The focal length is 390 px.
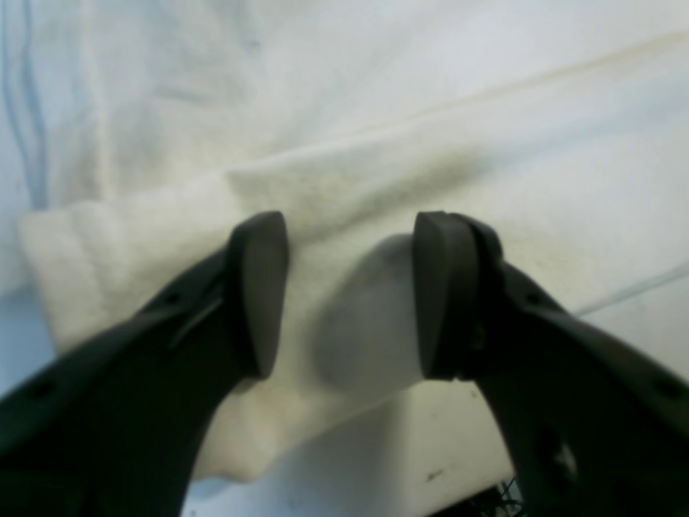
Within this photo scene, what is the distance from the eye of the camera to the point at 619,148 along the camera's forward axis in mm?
152

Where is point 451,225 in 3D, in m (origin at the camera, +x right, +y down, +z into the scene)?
(0.025, -0.008, 0.090)

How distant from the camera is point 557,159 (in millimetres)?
151

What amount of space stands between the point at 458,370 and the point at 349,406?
0.175ft

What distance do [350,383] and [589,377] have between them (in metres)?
0.082

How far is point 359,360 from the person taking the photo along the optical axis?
5.16 inches

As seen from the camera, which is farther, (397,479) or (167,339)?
(397,479)

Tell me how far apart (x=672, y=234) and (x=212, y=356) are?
173 mm

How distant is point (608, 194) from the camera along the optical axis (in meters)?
0.151

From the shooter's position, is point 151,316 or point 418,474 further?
point 418,474

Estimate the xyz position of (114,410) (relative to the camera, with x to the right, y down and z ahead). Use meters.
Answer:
(-0.037, 0.024, 0.063)

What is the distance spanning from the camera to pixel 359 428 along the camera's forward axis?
0.133m

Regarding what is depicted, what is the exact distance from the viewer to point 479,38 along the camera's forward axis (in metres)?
0.152

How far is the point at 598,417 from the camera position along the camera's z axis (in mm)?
59

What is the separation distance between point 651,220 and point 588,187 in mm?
28

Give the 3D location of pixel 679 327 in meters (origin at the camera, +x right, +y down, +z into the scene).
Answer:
(0.132, 0.027, 0.147)

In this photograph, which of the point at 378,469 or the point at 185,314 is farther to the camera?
the point at 378,469

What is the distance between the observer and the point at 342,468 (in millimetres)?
133

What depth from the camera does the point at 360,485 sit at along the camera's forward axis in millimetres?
132

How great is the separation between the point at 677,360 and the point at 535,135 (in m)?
0.104
